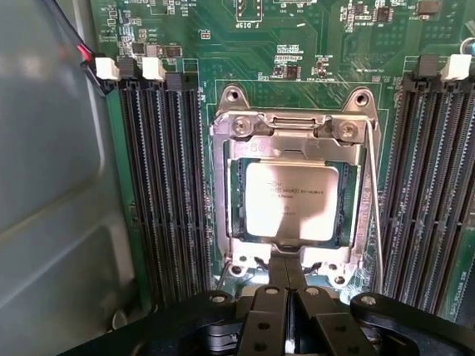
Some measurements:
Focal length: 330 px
### depth of the green motherboard
(Unit: inches) Roughly is fine.
Around 5 inches

### Could you tell me whether the processor socket located at (291, 198) would fit into a gap 0.84 inches wide? Yes or no?
No

### camera to the processor socket located at (291, 198) distance pls
(Unit: inches) Roughly is fine.
Around 6 inches

